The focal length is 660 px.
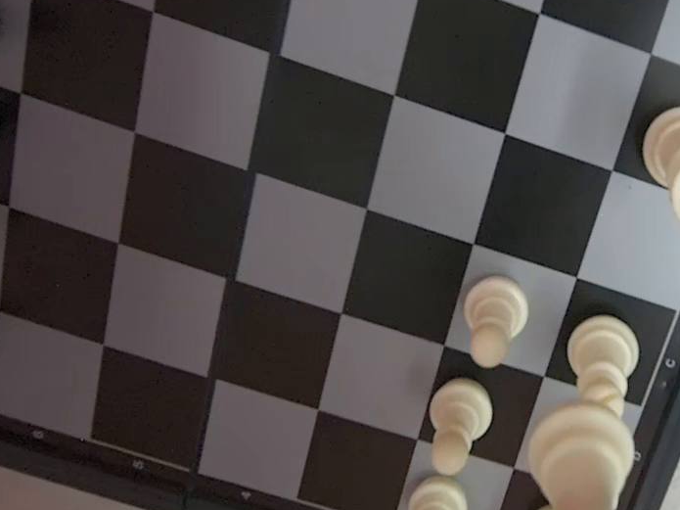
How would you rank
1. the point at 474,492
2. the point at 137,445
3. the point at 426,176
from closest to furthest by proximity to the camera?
the point at 426,176 → the point at 474,492 → the point at 137,445

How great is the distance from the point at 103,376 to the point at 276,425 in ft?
0.151

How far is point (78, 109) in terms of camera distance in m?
0.185

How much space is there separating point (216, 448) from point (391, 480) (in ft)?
0.157

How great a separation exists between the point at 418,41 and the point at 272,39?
3.4cm

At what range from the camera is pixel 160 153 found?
182 millimetres

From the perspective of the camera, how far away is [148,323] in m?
0.198

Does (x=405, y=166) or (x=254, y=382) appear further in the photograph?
(x=254, y=382)

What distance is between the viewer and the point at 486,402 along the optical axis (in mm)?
171

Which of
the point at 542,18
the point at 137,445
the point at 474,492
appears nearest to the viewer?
the point at 542,18

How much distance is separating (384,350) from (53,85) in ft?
0.319

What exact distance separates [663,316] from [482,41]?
7.8 centimetres

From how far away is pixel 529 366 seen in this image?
16.9 centimetres

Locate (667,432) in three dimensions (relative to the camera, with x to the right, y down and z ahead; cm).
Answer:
(8.4, 4.5, 16.0)

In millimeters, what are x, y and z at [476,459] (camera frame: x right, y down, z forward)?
(38, 52, 182)

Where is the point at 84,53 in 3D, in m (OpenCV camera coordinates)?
(-0.055, -0.045, 0.179)

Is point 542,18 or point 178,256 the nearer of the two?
point 542,18

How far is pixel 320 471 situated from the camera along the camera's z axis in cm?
19.8

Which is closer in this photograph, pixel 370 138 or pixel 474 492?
pixel 370 138

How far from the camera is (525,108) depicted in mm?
148

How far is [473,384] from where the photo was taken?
0.563 feet

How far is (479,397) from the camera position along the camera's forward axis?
17.0cm

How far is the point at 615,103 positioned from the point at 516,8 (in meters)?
0.031
